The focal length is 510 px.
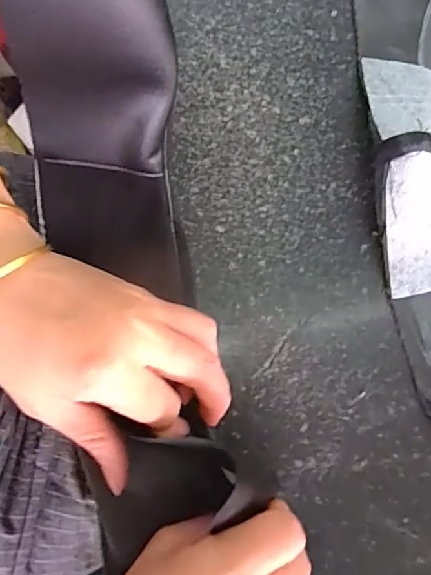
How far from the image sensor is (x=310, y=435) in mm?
276

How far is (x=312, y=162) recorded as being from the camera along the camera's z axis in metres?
0.30

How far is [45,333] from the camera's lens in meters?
0.21

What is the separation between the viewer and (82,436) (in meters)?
0.24

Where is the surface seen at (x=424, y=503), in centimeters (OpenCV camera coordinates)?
(11.1, 11.2, 26.9)

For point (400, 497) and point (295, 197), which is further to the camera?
point (295, 197)

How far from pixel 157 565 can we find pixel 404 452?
13.9 centimetres

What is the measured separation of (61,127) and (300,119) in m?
0.15

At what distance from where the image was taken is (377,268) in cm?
29.2

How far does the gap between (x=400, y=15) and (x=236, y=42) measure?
107 millimetres

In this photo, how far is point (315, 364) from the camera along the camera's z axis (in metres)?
0.28

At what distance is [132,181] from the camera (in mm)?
254

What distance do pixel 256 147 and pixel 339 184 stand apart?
5.5 cm

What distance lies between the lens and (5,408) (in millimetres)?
348

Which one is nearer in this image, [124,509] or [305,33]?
[124,509]

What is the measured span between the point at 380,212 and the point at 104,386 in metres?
0.18

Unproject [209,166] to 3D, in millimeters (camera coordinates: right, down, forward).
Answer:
(-3, -75, 303)

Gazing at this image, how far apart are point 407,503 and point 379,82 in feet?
0.79

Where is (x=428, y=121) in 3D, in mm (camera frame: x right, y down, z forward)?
(118, -93, 274)

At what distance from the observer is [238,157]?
304mm

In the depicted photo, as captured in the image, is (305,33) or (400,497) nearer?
(400,497)
